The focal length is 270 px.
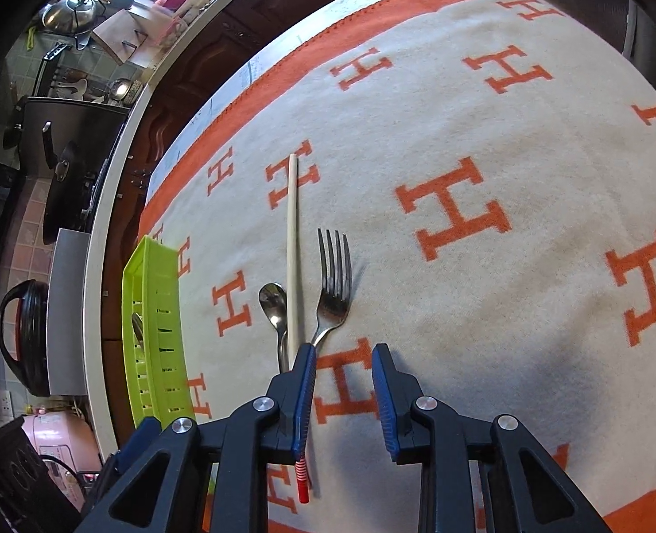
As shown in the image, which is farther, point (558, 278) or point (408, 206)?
point (408, 206)

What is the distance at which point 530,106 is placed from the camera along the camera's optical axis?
0.329ft

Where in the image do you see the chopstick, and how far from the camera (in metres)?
(293, 248), 0.173 metres

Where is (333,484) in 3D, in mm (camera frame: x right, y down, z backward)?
(2, 134, -128)

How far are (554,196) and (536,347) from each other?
0.232ft

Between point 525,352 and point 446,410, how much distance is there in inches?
2.18

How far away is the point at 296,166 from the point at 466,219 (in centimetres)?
12.5

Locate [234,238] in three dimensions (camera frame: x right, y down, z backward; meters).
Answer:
(-0.078, -0.024, -0.219)

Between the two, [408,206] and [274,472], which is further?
[274,472]

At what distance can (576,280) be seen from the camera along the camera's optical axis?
82 millimetres

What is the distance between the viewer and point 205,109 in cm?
36.3

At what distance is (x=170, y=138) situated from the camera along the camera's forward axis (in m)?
0.672

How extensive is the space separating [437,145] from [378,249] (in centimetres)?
6.8

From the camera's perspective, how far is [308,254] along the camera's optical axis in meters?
0.169

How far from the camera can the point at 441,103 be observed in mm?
133

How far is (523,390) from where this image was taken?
8.7 cm

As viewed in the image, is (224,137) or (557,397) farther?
(224,137)

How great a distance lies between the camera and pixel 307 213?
0.176 metres
